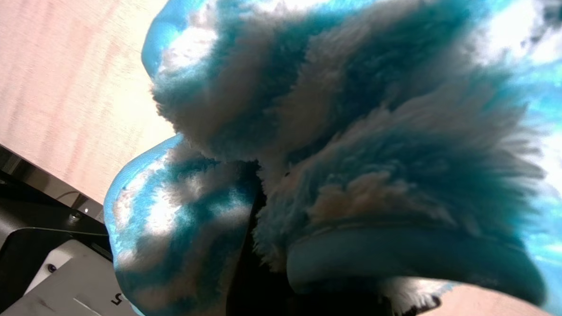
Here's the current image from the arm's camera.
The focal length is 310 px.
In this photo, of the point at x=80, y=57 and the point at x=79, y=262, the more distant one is the point at x=79, y=262.
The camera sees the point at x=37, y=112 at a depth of 15 centimeters.
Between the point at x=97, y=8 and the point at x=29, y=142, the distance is 7 centimeters.
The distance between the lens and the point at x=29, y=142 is 15 centimeters.
